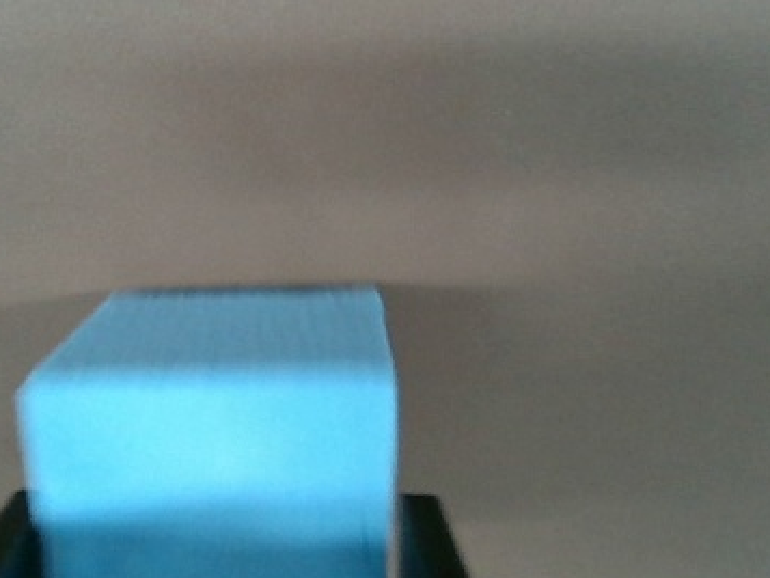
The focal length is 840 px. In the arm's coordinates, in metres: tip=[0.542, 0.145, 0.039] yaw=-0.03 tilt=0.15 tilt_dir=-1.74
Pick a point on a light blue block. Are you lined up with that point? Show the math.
Light blue block: pixel (212, 428)
Where the gripper would land: (233, 531)
Error right in the picture ~ -0.001 m
Error up in the picture ~ 0.034 m
Picture right, in the arm's axes = (cos(yaw), sin(yaw)) = (cos(-0.03), sin(-0.03)) = (1.000, -0.030)
Picture up, in the arm's axes = (-sin(yaw), cos(yaw)) = (0.030, 1.000)
Move = error right * picture right + error up * picture up = -0.001 * (1.000, -0.030) + 0.034 * (0.030, 1.000) = (0.000, 0.034) m
Target = tip + move = (0.542, 0.145) + (0.000, 0.034) = (0.542, 0.179) m
Distance to move = sqrt(0.000**2 + 0.034**2) = 0.034 m
Lined up (within 0.02 m)? 0.034 >= 0.02, so no
